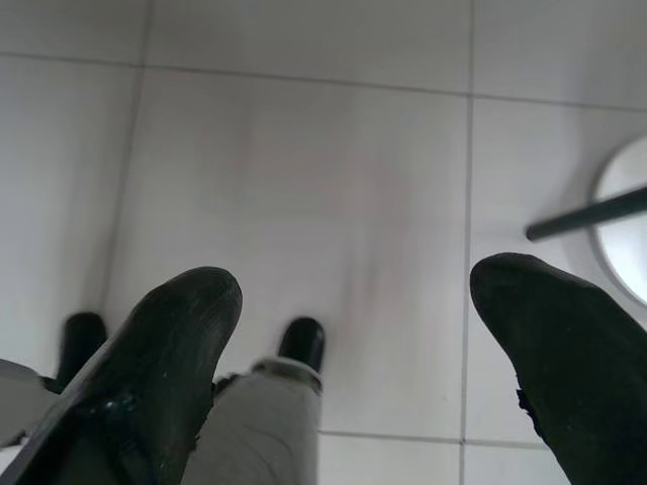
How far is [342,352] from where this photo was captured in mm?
611

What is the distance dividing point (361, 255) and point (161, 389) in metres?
0.582

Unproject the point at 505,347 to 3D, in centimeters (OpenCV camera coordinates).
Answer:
(4.0, 2.5, 8.9)

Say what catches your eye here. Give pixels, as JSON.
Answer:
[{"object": "tiled floor", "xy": [303, 181]}]

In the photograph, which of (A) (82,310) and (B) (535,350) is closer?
(B) (535,350)

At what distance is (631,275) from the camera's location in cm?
59.6

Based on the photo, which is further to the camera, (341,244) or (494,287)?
(341,244)

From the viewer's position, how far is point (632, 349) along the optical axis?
2.41 inches

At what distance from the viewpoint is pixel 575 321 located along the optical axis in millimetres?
68

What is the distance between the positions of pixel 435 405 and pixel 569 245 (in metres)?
0.330

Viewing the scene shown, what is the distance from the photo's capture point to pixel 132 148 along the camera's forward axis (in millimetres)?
660

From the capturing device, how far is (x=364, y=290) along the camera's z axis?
62.7 centimetres

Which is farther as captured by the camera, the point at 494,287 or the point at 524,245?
the point at 524,245

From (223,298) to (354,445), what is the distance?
0.586 metres

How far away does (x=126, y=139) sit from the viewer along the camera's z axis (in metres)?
0.665

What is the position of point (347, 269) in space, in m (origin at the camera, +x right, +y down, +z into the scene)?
(0.039, 0.054, 0.632)

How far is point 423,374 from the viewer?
0.608 meters

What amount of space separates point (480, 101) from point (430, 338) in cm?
41.4
